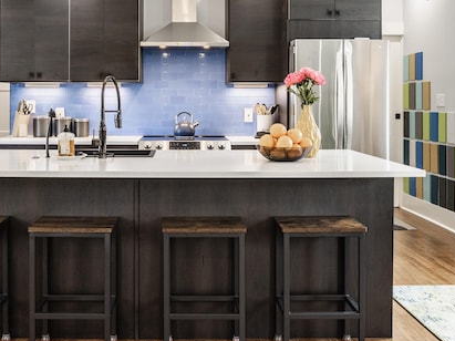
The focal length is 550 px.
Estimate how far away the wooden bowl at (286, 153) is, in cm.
295.7
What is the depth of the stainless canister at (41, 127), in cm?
529.3
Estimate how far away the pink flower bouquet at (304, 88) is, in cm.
322.8
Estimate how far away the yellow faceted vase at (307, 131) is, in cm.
325.2
